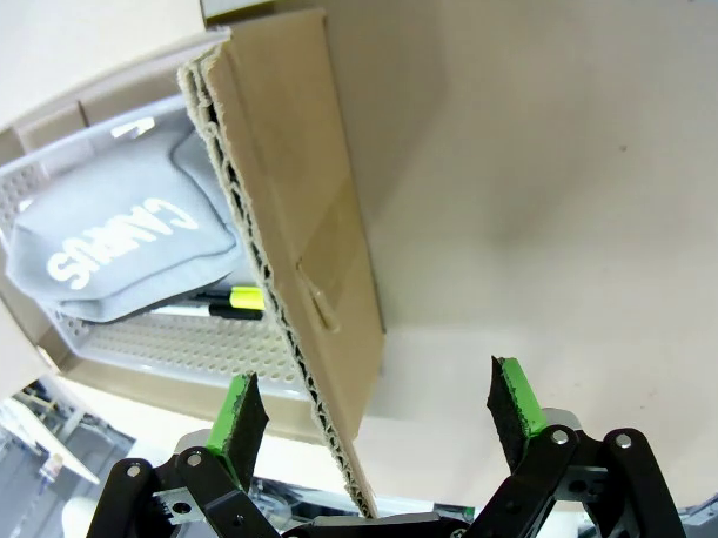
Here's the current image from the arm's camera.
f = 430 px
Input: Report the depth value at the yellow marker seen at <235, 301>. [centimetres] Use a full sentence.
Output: By my estimate, the yellow marker seen at <235, 301> is 34.1 centimeters from the camera.
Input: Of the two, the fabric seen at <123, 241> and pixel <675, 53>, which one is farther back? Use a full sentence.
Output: Out of the fabric seen at <123, 241> and pixel <675, 53>, the one further from the camera is the fabric seen at <123, 241>.
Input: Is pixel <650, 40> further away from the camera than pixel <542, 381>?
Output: No.
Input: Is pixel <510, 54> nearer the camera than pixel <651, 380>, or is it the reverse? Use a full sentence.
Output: Looking at pixel <510, 54> and pixel <651, 380>, what sits nearer the lens is pixel <510, 54>.
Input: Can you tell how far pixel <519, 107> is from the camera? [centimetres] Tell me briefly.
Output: The z-distance from the camera to pixel <519, 107> is 21.4 centimeters.
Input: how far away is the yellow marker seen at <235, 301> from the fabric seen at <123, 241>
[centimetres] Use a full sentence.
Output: A straight line from the fabric seen at <123, 241> to the yellow marker seen at <235, 301> would be 12.4 centimeters long.
